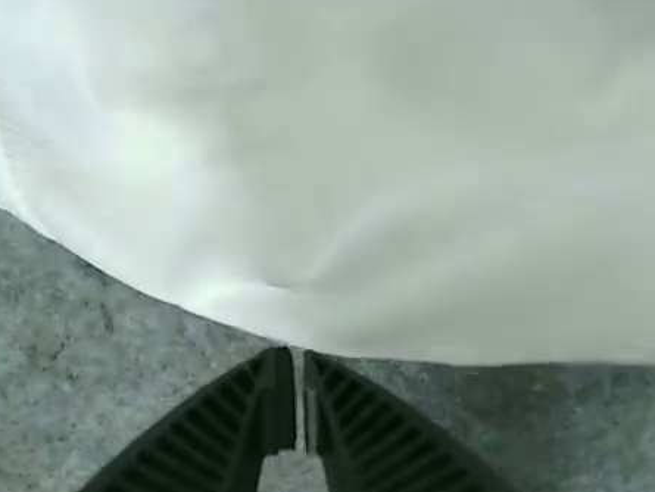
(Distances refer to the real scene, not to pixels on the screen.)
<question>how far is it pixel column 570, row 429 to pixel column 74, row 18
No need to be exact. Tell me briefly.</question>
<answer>It comes to 19 cm.</answer>
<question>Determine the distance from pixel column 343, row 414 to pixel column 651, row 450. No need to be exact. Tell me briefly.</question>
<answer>I'd say 16 cm.</answer>
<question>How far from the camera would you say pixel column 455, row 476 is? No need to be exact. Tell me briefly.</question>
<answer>The depth is 9 cm.</answer>
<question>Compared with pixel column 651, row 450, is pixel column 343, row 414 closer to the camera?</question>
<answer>Yes</answer>
